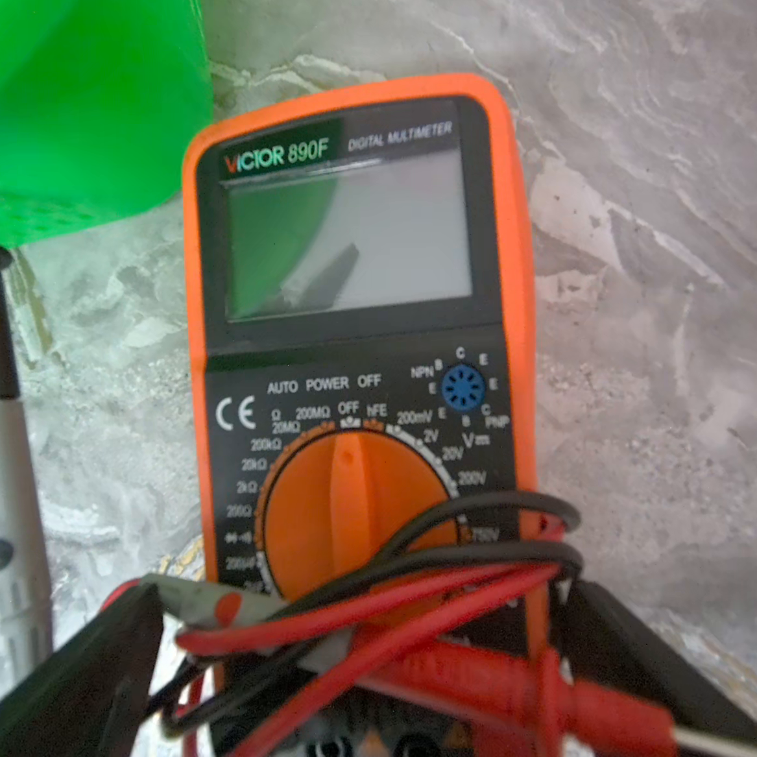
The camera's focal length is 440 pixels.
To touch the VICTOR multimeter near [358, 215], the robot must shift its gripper zero centimetres to the left, seven centimetres up and four centimetres forward.
